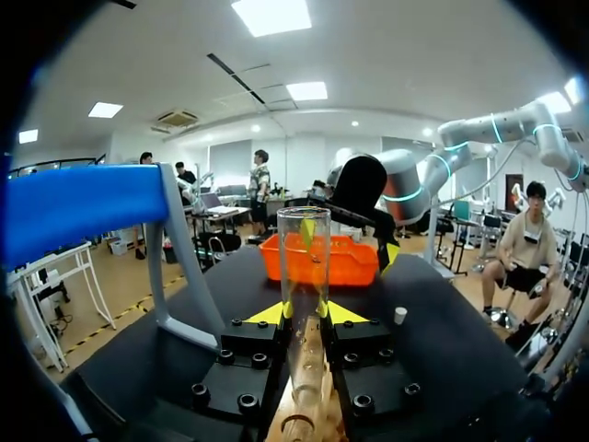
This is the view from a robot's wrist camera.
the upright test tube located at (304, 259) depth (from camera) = 0.09 m
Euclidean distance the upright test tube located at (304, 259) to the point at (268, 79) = 3.08 m
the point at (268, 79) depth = 2.18 m
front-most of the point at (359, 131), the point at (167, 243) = The point at (167, 243)
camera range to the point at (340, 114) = 3.42 m
